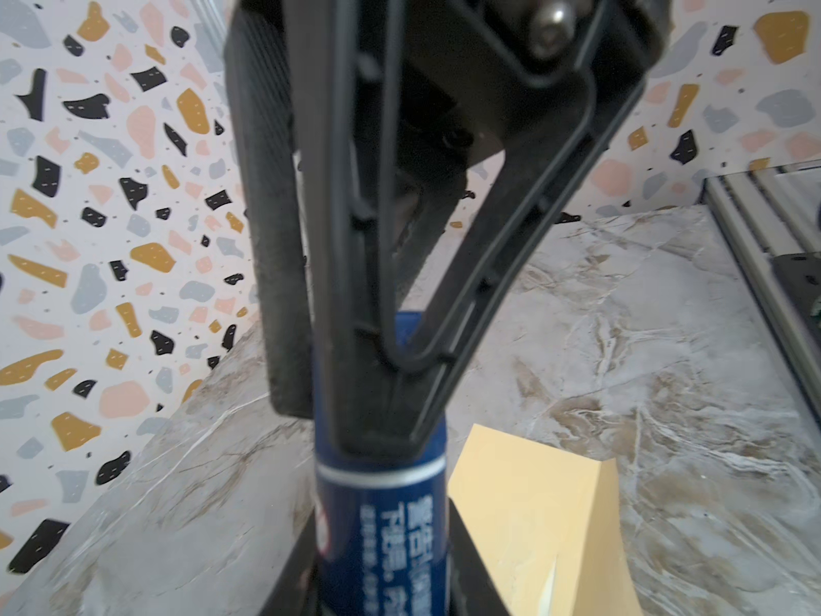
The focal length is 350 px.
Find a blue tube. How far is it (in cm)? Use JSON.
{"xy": [381, 507], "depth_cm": 5.7}
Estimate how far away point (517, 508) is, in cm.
27.6
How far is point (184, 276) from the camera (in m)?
0.582
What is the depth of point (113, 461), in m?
0.494
